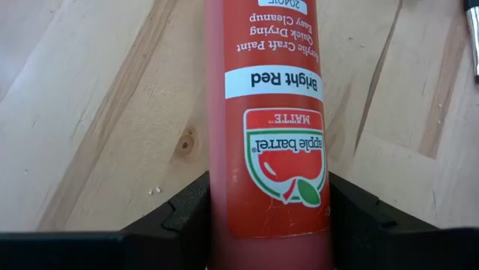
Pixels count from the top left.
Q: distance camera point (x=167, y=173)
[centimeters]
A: 11.7 cm
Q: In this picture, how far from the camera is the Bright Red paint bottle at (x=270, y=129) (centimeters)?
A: 7.1 cm
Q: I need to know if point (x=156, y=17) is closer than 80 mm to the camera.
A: no
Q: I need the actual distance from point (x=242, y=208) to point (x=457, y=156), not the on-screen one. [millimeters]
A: 133 mm
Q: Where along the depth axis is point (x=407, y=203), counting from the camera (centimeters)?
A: 12.4 cm
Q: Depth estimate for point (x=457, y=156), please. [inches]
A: 5.2 in
